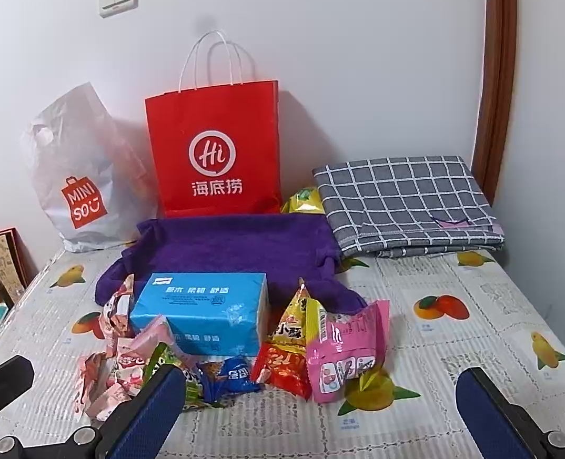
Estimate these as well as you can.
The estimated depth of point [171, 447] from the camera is 0.241 m.
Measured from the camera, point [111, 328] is 0.348 m away.
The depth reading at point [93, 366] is 0.318 m.
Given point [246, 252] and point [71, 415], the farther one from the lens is point [246, 252].
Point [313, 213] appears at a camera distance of 0.584 m.
